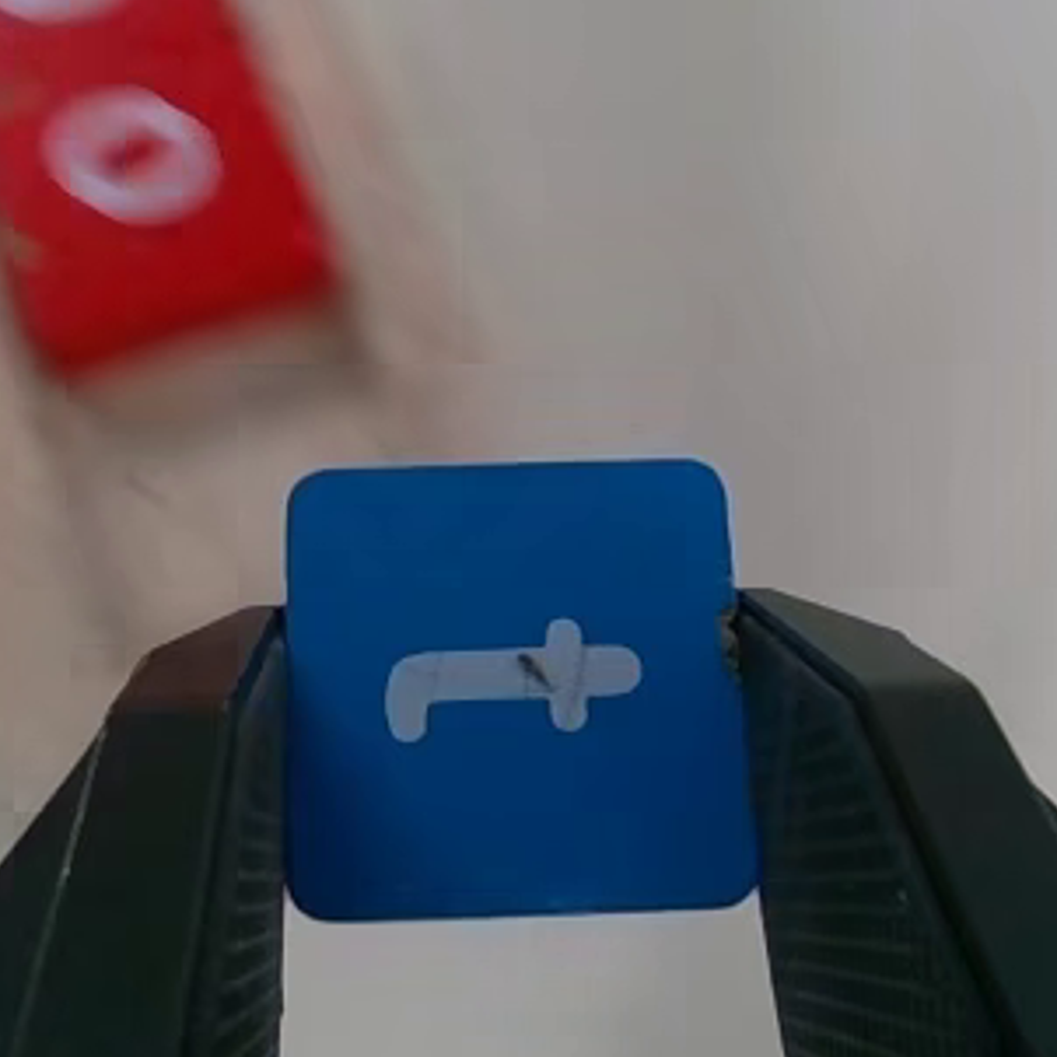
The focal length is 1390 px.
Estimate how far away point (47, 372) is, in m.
0.139
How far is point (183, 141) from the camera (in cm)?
14.1
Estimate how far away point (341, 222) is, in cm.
14.7
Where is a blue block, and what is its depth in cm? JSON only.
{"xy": [512, 740], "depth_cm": 9.4}
